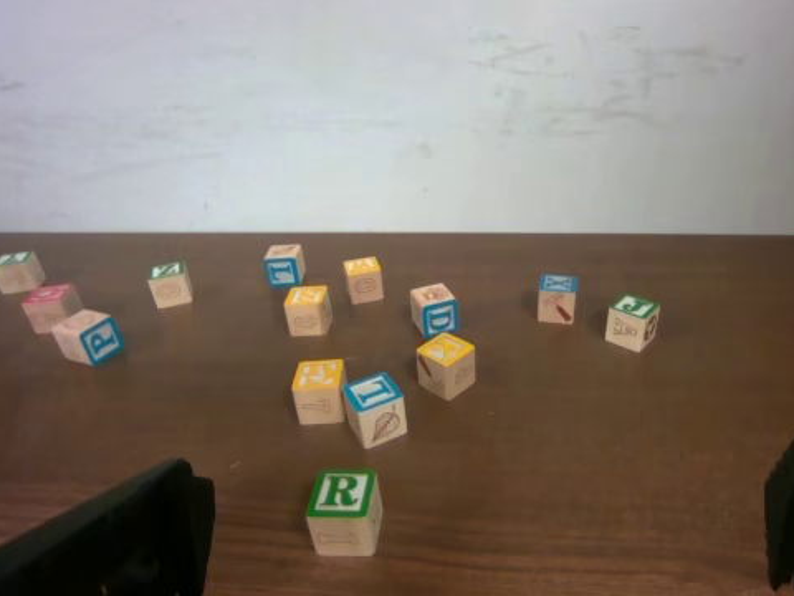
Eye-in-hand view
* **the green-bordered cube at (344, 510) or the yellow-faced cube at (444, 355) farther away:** The yellow-faced cube.
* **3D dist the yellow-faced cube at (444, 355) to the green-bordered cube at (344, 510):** 13.5 cm.
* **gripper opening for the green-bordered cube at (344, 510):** 3.6 cm.
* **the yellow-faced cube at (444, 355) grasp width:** 4.1 cm.
